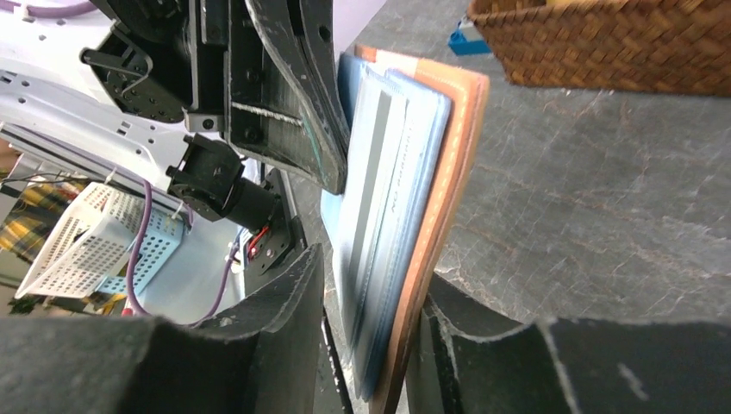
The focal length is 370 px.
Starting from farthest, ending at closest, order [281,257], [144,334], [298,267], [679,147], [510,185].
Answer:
[281,257]
[510,185]
[679,147]
[298,267]
[144,334]

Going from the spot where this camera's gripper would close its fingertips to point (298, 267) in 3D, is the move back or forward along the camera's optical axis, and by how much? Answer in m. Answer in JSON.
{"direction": "back", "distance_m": 0.036}

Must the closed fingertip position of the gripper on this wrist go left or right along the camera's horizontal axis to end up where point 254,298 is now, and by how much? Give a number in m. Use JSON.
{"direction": "left", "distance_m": 0.025}

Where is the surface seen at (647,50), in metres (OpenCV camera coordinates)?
(0.163, -0.091, 0.212)

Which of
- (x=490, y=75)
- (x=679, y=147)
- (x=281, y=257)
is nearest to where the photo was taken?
(x=679, y=147)

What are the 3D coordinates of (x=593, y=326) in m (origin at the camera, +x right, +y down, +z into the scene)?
(0.021, 0.011, 0.034)

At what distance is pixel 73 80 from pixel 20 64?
48mm

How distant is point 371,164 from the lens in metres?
0.115

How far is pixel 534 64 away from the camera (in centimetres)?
28.9

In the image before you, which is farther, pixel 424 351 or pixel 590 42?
pixel 590 42

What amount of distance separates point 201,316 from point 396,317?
0.550 meters

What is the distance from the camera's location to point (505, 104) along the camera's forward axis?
0.329m

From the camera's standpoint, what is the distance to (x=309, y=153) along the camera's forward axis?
166mm

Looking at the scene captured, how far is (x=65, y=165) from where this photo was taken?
68.8 cm

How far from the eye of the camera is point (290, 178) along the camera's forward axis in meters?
0.574

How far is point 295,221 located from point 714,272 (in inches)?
15.99

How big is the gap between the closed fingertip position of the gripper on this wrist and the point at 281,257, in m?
0.336

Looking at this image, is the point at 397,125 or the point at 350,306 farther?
the point at 350,306

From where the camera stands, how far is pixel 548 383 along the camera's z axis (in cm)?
3.4

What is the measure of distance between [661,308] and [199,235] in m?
0.732

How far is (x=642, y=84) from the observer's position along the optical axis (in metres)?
0.237

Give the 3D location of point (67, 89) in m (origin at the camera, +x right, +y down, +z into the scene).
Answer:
(-0.305, -0.123, 0.380)

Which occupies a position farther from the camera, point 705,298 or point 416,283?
point 705,298

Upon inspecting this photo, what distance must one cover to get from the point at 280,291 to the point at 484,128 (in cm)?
28.7

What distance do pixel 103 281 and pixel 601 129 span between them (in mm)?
900

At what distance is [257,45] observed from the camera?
0.182 m

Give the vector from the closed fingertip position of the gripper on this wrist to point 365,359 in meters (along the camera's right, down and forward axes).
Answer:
(0.002, 0.026, -0.043)
